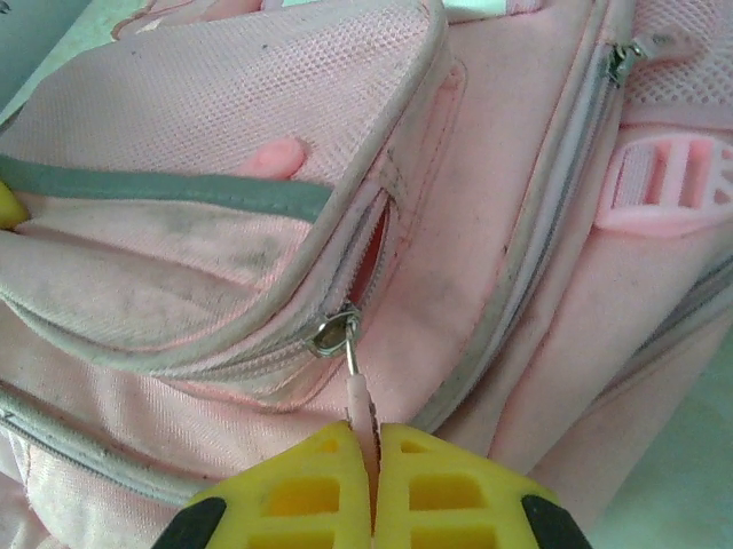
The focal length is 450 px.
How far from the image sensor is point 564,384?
0.12m

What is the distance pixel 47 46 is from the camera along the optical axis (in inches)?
22.55

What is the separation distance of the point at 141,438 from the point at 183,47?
13.7cm

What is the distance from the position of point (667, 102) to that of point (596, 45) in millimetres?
29

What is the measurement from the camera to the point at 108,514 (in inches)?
4.89

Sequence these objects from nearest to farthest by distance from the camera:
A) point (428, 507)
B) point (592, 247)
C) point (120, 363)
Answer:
point (428, 507) → point (120, 363) → point (592, 247)

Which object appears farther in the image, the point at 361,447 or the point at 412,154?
the point at 412,154

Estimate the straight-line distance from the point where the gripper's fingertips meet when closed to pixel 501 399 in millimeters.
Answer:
46

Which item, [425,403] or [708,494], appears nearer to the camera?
[425,403]

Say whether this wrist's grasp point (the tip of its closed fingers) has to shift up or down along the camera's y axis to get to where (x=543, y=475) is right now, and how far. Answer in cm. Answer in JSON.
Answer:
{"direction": "down", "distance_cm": 2.4}

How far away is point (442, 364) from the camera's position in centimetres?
11.6

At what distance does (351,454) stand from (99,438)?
8.8cm

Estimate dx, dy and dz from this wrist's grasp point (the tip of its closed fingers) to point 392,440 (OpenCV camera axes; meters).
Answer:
(0.004, -0.006, -0.011)

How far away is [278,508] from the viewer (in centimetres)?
6.9

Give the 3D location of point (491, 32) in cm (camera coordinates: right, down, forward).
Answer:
(4.2, -8.3, 15.0)

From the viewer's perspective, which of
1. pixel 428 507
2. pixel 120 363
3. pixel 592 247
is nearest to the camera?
pixel 428 507

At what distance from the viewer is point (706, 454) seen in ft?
0.50

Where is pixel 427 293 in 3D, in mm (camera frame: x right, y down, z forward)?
(17, 4, 123)

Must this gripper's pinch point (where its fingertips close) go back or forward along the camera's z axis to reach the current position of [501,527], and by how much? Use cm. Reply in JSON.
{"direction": "back", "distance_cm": 3.6}

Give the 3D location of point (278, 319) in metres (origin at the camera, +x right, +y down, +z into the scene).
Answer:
(-0.020, 0.009, 0.100)

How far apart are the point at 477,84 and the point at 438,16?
2.4 centimetres

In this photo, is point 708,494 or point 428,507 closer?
point 428,507

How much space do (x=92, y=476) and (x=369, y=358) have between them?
0.281ft

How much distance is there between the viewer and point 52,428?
12.5 centimetres

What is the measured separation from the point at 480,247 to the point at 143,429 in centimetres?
10.6

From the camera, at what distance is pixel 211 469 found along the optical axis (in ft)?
0.39

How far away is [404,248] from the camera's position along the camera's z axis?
0.417 ft
